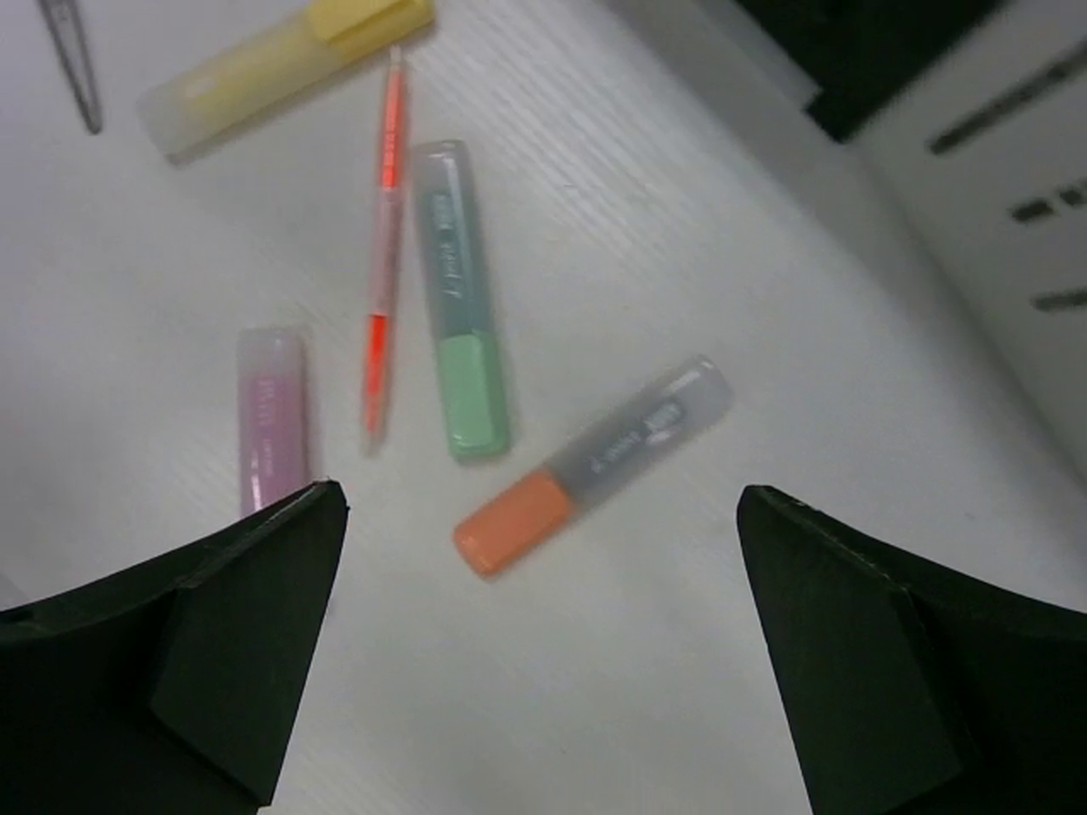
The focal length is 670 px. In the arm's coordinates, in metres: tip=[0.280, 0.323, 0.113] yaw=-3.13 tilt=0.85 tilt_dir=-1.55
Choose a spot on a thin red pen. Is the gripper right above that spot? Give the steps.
Thin red pen: at (394, 119)
Where the gripper would land: (544, 459)
Gap right in the image ≈ -0.057 m
Gap up in the image ≈ 0.129 m
Image right, in the arm's axes = (cos(yaw), sin(yaw)) = (cos(-3.13), sin(-3.13)) = (-1.000, -0.012)
Image up, in the arm's axes = (-sin(yaw), cos(yaw)) = (0.012, -1.000)
Move = gap right × image right + gap up × image up = -0.057 × (-1.000, -0.012) + 0.129 × (0.012, -1.000) = (0.059, -0.128) m
New position = tip + move = (0.280, 0.323) + (0.059, -0.128) = (0.339, 0.195) m
Length of the move = √(0.059² + (-0.128)²) = 0.141 m
Lined up (within 0.02 m)? 0.141 ≥ 0.02, so no
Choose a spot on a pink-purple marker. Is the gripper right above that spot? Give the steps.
Pink-purple marker: at (274, 459)
Where the gripper would land: (544, 459)
Gap right in the image ≈ -0.101 m
Gap up in the image ≈ 0.001 m
Image right, in the arm's axes = (cos(yaw), sin(yaw)) = (cos(-3.13), sin(-3.13)) = (-1.000, -0.012)
Image up, in the arm's axes = (-sin(yaw), cos(yaw)) = (0.012, -1.000)
Move = gap right × image right + gap up × image up = -0.101 × (-1.000, -0.012) + 0.001 × (0.012, -1.000) = (0.101, 0.000) m
New position = tip + move = (0.280, 0.323) + (0.101, 0.000) = (0.381, 0.323) m
Length of the move = √(0.101² + 0.000²) = 0.101 m
Lined up (within 0.02 m)? 0.101 ≥ 0.02, so no
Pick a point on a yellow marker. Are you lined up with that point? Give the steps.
Yellow marker: at (323, 38)
Where the gripper would land: (544, 459)
Gap right in the image ≈ -0.079 m
Gap up in the image ≈ 0.154 m
Image right, in the arm's axes = (cos(yaw), sin(yaw)) = (cos(-3.13), sin(-3.13)) = (-1.000, -0.012)
Image up, in the arm's axes = (-sin(yaw), cos(yaw)) = (0.012, -1.000)
Move = gap right × image right + gap up × image up = -0.079 × (-1.000, -0.012) + 0.154 × (0.012, -1.000) = (0.081, -0.153) m
New position = tip + move = (0.280, 0.323) + (0.081, -0.153) = (0.361, 0.170) m
Length of the move = √(0.081² + (-0.153)²) = 0.173 m
Lined up (within 0.02 m)? 0.173 ≥ 0.02, so no
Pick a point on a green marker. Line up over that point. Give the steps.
Green marker: at (447, 216)
Where the gripper would land: (544, 459)
Gap right in the image ≈ -0.035 m
Gap up in the image ≈ 0.089 m
Image right, in the arm's axes = (cos(yaw), sin(yaw)) = (cos(-3.13), sin(-3.13)) = (-1.000, -0.012)
Image up, in the arm's axes = (-sin(yaw), cos(yaw)) = (0.012, -1.000)
Move = gap right × image right + gap up × image up = -0.035 × (-1.000, -0.012) + 0.089 × (0.012, -1.000) = (0.036, -0.089) m
New position = tip + move = (0.280, 0.323) + (0.036, -0.089) = (0.316, 0.234) m
Length of the move = √(0.036² + (-0.089)²) = 0.096 m
Lined up already (within 0.02 m)? 0.096 ≥ 0.02, so no
